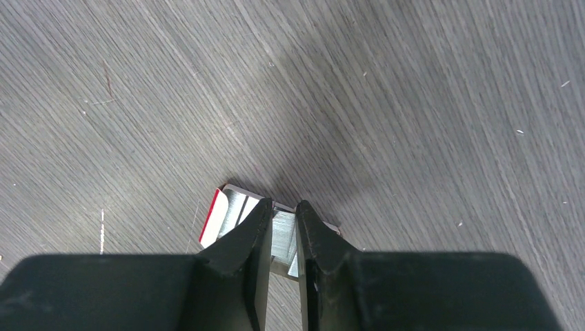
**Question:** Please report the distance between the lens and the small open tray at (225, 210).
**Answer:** 0.154 m

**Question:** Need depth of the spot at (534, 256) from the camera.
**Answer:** 0.164 m

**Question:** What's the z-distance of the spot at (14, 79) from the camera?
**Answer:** 0.149 m

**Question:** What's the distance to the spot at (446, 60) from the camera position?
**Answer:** 0.128 m

